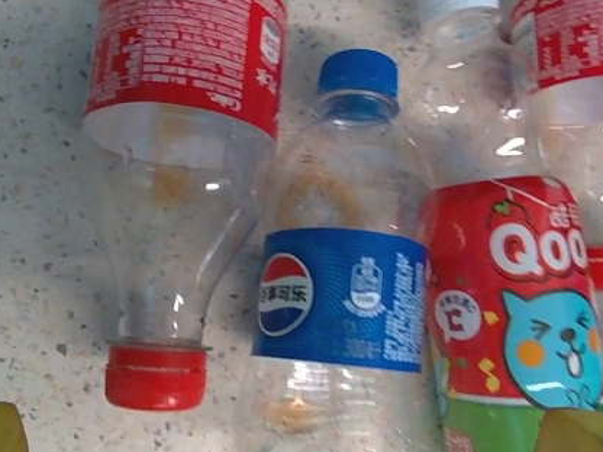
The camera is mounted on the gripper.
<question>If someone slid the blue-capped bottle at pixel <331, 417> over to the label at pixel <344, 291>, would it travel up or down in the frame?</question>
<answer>Up</answer>
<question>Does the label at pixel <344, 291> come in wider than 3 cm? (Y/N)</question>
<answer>Y</answer>
